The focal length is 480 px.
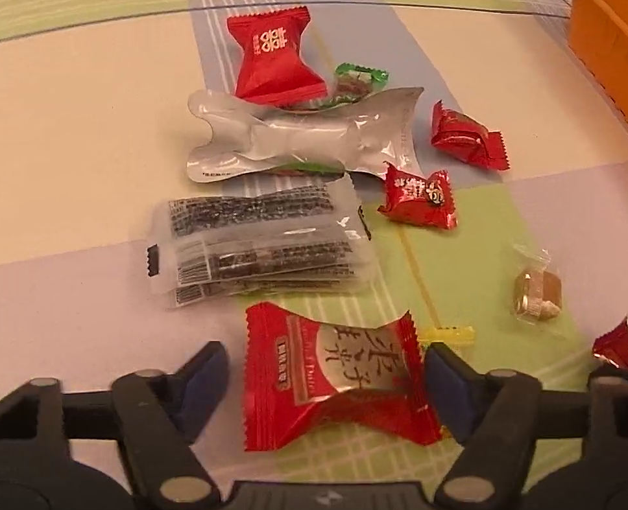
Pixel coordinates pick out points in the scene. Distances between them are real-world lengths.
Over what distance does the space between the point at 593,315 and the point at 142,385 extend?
0.21 meters

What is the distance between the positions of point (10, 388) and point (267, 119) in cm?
16.0

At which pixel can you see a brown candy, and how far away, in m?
(536, 288), 0.202 m

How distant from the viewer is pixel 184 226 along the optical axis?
0.18m

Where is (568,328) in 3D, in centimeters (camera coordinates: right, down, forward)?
(12.1, 3.6, 20.8)

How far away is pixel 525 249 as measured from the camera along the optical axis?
0.23 meters

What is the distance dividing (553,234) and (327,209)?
12.8 centimetres

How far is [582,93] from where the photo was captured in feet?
1.04

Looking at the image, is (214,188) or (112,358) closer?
(112,358)

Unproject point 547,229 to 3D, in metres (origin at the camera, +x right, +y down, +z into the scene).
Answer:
(0.124, -0.013, 0.238)

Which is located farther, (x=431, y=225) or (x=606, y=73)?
(x=606, y=73)

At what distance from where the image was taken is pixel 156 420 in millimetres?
81

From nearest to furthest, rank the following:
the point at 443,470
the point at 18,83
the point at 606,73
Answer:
the point at 443,470, the point at 18,83, the point at 606,73

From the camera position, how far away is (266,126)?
0.21 meters

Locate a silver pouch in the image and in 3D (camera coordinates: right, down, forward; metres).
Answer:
(302, 139), at (-0.005, -0.052, 0.214)

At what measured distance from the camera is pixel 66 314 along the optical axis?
17.5 cm

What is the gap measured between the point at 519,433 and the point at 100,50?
289mm

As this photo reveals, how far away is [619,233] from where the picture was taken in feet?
0.81

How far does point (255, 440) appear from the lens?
14.3 cm
